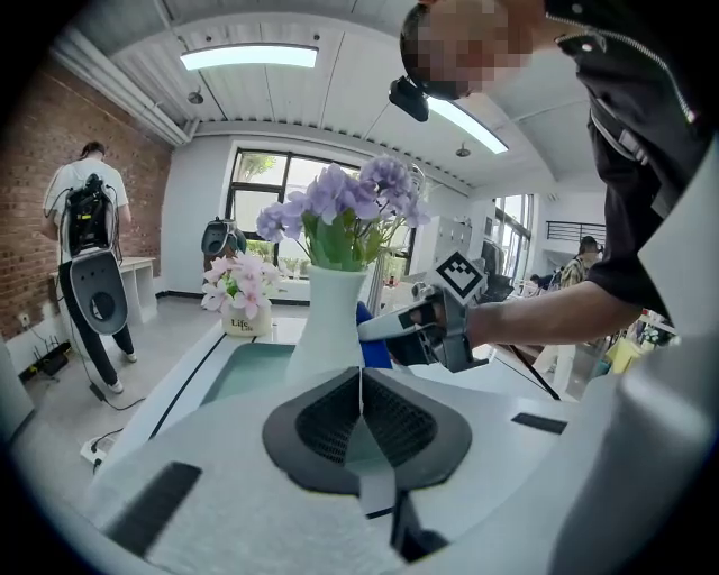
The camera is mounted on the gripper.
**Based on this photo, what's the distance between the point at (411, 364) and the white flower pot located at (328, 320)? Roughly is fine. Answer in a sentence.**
I get 17 cm.

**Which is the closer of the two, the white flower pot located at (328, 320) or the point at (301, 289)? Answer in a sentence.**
The white flower pot located at (328, 320) is in front.

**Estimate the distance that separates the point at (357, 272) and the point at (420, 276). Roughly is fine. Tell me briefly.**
approx 266 cm

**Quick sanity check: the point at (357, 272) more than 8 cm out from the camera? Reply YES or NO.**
YES.

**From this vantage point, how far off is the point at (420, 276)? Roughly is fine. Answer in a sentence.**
The depth is 262 cm.

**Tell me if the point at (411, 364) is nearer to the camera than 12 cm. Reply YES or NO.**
NO.

